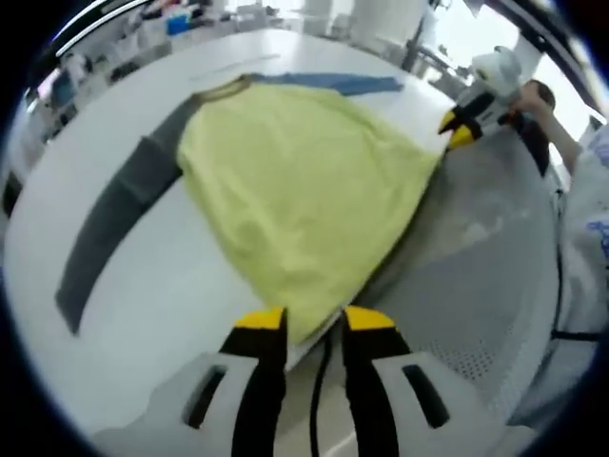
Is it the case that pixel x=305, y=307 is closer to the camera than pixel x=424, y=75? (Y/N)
Y
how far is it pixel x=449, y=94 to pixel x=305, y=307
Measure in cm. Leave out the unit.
247.7
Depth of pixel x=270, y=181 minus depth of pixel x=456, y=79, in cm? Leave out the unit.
-106.1
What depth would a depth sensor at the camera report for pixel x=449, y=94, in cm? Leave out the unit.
149.0
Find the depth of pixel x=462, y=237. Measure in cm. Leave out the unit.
23.8
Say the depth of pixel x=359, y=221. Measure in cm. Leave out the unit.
21.9
